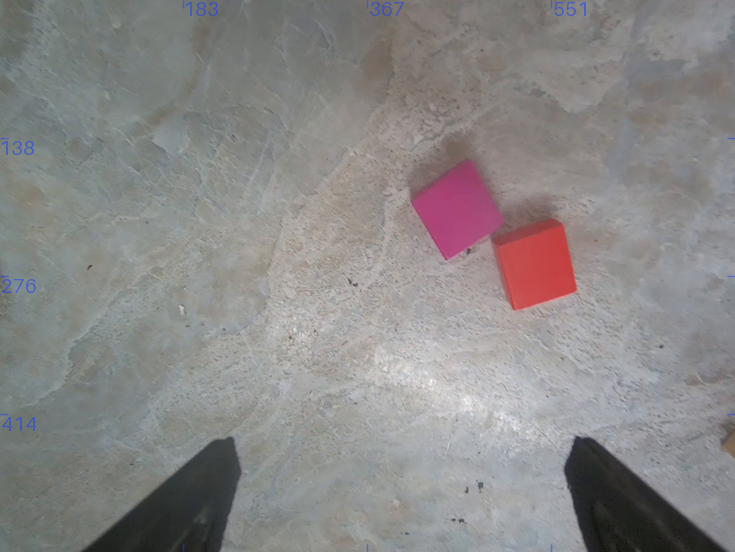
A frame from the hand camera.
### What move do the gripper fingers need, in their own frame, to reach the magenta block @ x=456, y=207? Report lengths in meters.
0.024 meters to the right, 0.035 meters up, 0.082 meters forward

